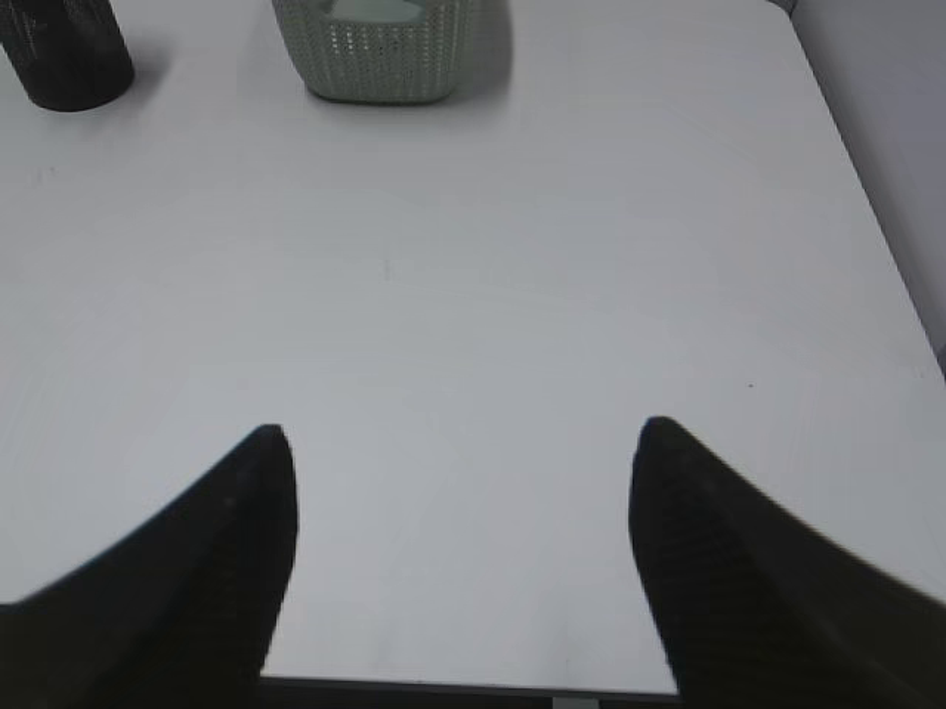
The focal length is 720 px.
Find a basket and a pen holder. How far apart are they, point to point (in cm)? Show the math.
Basket: at (359, 62), depth ≈ 50.8 cm
Pen holder: at (64, 45), depth ≈ 49.5 cm
Difference across the image ≈ 19.8 cm
Depth difference = 50.8 − 49.5 = 1.3 cm
Total distance = √(difference across the image² + depth difference²) = √(19.8² + 1.3²) = 19.8 cm
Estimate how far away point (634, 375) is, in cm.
40.3
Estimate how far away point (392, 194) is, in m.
0.486
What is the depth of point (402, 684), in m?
0.307
